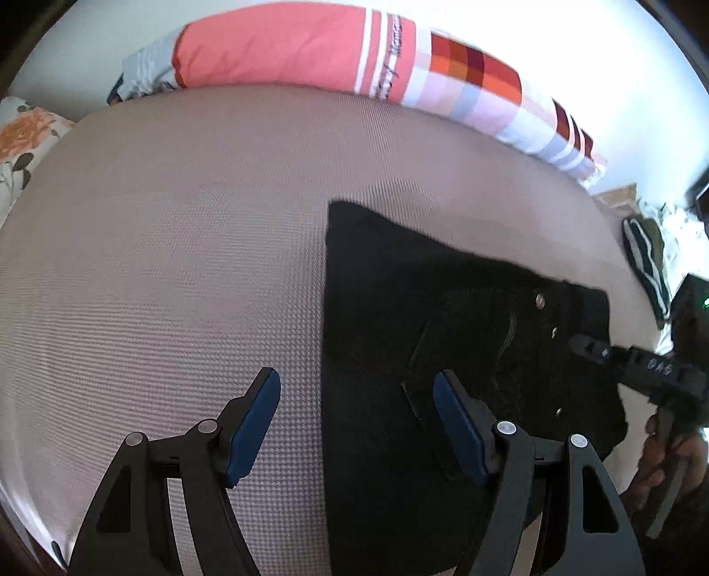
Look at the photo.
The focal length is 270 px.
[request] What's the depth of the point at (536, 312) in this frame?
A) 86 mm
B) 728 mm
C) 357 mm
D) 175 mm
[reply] D
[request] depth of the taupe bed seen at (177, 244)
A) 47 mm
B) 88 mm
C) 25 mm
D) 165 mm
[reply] D
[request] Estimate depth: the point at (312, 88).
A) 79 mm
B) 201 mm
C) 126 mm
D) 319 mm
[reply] D
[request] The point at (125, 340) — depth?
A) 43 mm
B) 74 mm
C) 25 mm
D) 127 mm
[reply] D
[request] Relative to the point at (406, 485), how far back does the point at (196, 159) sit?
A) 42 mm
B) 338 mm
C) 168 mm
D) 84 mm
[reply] D
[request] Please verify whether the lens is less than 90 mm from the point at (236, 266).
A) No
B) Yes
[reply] A
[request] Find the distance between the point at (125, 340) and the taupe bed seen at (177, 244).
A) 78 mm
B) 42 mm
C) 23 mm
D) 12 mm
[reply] A
